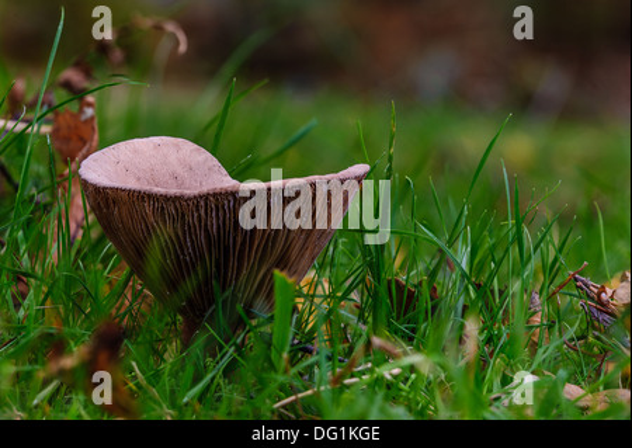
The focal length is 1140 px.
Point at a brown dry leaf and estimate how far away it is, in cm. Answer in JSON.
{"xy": [93, 364], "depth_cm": 36.0}
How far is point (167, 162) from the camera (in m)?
0.42
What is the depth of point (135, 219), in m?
0.38
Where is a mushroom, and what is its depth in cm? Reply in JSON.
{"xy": [211, 226], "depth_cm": 37.8}
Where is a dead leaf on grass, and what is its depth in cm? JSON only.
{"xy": [76, 131], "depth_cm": 52.4}
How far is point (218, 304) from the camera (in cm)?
39.2
